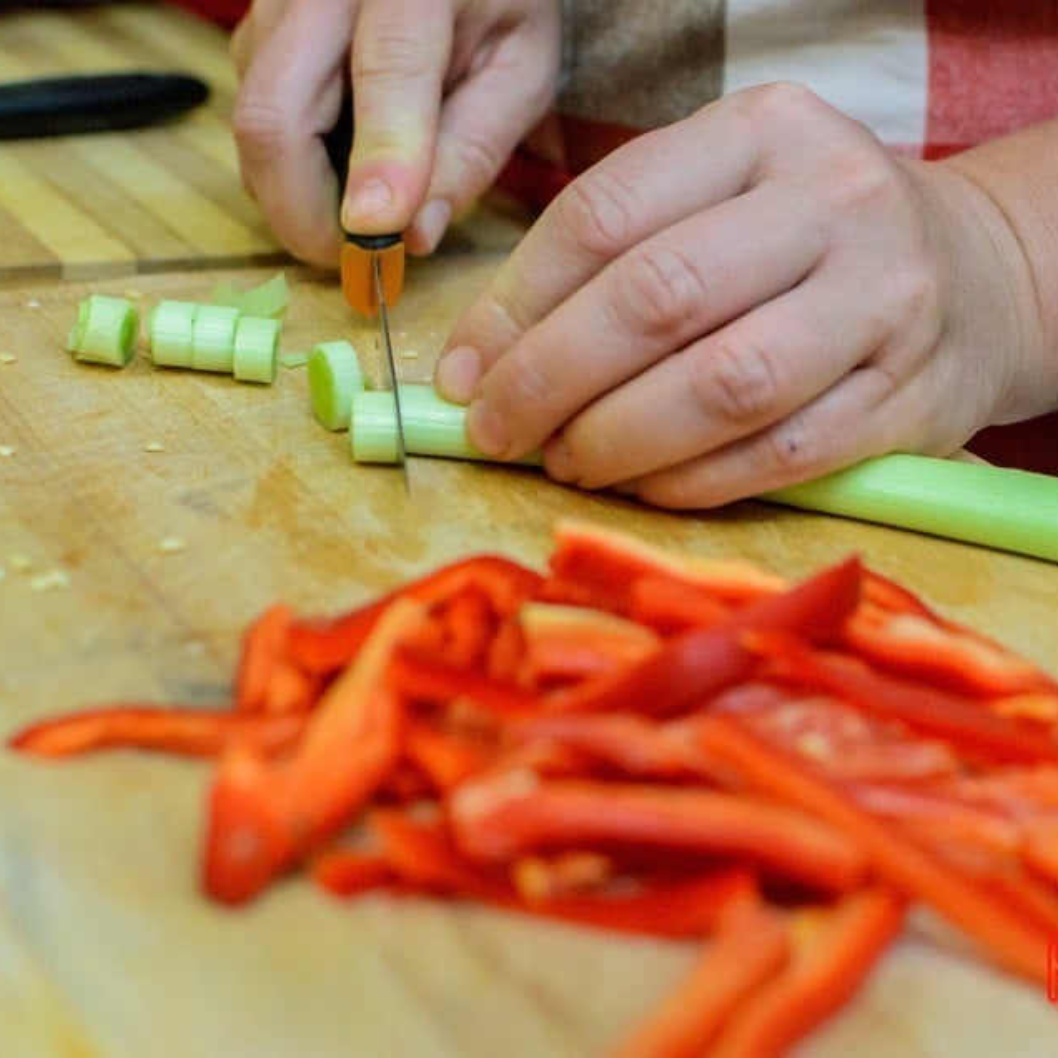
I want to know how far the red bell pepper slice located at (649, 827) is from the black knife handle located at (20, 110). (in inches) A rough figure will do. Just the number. 14
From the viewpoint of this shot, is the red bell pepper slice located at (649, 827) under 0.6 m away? yes
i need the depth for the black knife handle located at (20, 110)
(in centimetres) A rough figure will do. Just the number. 67
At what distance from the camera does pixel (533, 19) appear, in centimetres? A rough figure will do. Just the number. 63
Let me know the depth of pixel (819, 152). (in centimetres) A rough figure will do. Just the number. 50
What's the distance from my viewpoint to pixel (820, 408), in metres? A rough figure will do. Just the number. 0.49
